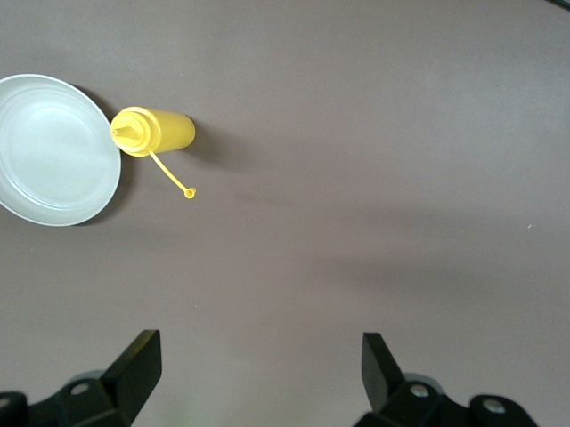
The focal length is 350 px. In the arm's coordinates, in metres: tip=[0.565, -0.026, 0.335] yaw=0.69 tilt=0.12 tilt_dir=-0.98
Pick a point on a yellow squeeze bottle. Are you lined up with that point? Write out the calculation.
Yellow squeeze bottle: pixel (143, 132)
Spot straight below the gripper: (279, 203)
Offset right in the image ≈ -0.122 m
Offset up in the image ≈ 0.098 m
Image right, in the arm's axes = (cos(yaw), sin(yaw)) = (cos(0.69), sin(0.69)) = (0.771, 0.637)
Image up, in the arm's axes = (-sin(yaw), cos(yaw)) = (-0.637, 0.771)
Move = offset right · image right + offset up · image up = -0.122 · (0.771, 0.637) + 0.098 · (-0.637, 0.771) = (-0.156, -0.002) m
New position = tip + move = (0.565, -0.026) + (-0.156, -0.002) = (0.409, -0.028) m
Length of the move = √((-0.156)² + (-0.002)²) = 0.156 m
Lined up (within 0.02 m)? 0.156 ≥ 0.02, so no
